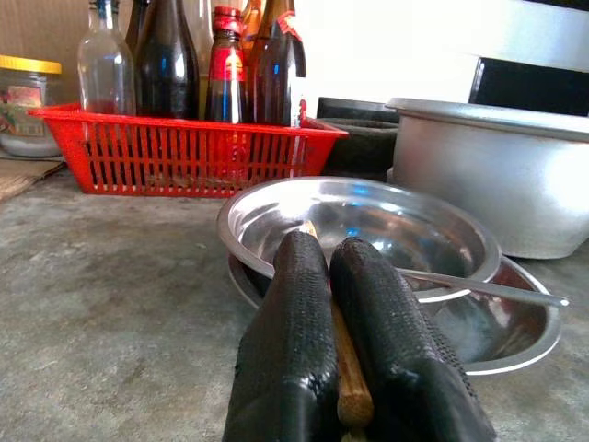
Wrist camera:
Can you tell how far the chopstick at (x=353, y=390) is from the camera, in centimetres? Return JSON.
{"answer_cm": 5.8}
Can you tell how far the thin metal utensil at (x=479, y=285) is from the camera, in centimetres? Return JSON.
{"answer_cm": 16.9}
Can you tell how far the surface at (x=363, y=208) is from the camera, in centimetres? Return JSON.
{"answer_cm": 26.6}
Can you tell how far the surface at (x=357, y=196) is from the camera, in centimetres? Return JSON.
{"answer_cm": 26.9}
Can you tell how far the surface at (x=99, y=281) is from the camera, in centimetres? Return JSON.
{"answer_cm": 22.6}
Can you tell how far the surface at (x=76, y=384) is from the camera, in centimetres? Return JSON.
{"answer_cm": 15.1}
